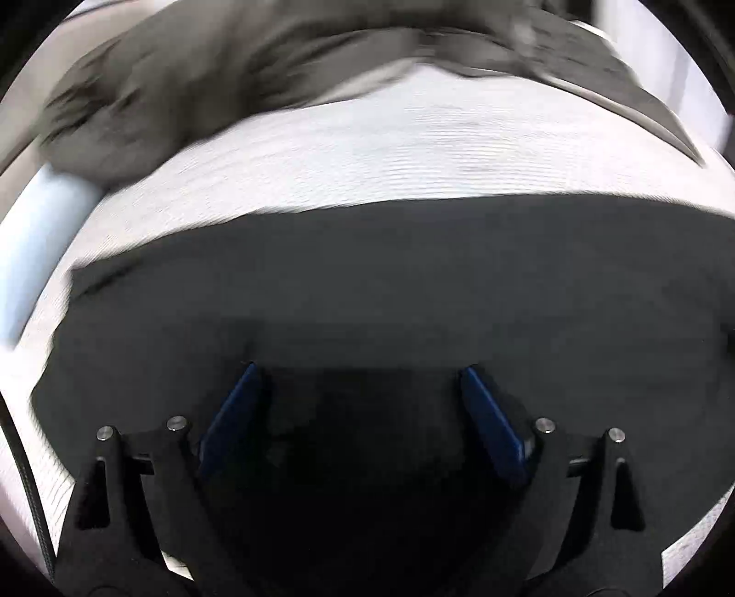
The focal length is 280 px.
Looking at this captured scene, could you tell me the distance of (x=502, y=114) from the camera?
0.318m

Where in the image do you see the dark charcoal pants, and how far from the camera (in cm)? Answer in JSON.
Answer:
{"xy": [391, 285], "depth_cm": 16.7}

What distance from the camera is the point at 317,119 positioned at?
37.0 cm

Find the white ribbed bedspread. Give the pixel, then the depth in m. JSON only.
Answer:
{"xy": [367, 152], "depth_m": 0.284}

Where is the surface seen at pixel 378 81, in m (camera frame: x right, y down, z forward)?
(0.042, -0.425, 0.428)

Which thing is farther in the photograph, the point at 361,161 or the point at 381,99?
the point at 381,99

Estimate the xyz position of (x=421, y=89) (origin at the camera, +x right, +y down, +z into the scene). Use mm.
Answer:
(116, -377, 392)

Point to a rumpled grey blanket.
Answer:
[229, 69]

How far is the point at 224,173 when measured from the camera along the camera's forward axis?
12.34 inches

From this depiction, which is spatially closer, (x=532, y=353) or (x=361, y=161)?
(x=532, y=353)

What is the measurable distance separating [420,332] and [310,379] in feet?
0.207

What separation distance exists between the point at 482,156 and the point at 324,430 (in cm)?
29.5

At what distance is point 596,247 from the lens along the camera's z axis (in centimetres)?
16.6

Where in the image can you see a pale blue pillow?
(41, 220)

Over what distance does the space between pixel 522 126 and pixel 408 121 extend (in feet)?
0.552

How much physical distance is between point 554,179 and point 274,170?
31.2 cm

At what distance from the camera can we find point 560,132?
0.924 ft

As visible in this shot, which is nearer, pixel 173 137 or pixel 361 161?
pixel 361 161

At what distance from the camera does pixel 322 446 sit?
123 millimetres

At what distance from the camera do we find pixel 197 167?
346 millimetres

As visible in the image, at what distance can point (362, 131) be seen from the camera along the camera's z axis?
0.322 meters
